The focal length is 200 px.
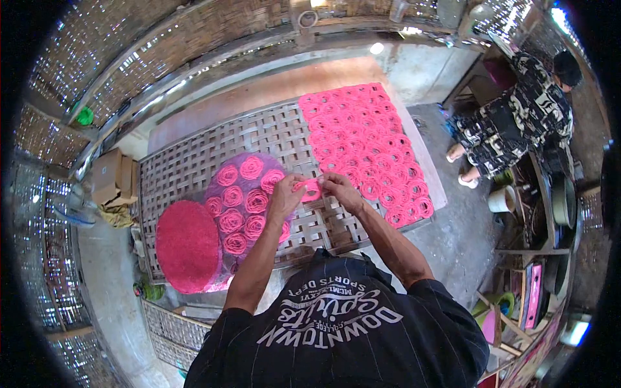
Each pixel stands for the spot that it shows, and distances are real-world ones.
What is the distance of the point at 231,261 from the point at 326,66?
84.6 centimetres

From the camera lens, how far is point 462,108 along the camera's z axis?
1.23 meters

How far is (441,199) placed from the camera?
605mm

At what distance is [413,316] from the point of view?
8.08 inches

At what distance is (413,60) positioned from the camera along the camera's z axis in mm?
869

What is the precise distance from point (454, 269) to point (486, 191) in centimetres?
70.9

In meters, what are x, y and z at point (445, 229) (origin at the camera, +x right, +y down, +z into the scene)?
(0.976, 0.277, 1.190)

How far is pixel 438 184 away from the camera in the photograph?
619 millimetres

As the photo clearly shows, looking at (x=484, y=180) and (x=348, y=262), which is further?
(x=484, y=180)

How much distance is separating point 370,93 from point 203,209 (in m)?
0.76

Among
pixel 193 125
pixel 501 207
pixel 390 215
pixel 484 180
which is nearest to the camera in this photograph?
pixel 390 215

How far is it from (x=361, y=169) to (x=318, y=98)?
0.31 m

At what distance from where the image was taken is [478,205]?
1.18 m

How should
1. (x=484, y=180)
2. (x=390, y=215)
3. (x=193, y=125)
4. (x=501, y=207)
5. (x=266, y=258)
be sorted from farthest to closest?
(x=484, y=180), (x=501, y=207), (x=193, y=125), (x=390, y=215), (x=266, y=258)

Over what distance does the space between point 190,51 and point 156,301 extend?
1.79m

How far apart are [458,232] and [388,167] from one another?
3.520ft

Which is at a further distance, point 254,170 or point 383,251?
point 254,170

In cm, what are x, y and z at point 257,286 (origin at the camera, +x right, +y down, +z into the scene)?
(-11.5, 20.3, 37.7)

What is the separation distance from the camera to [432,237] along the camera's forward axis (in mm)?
1200

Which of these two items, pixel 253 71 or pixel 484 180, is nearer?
pixel 253 71

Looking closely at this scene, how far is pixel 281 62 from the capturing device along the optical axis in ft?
2.38

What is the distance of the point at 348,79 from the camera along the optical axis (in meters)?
0.74

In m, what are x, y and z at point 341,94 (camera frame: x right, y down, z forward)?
(0.115, -0.369, 0.688)
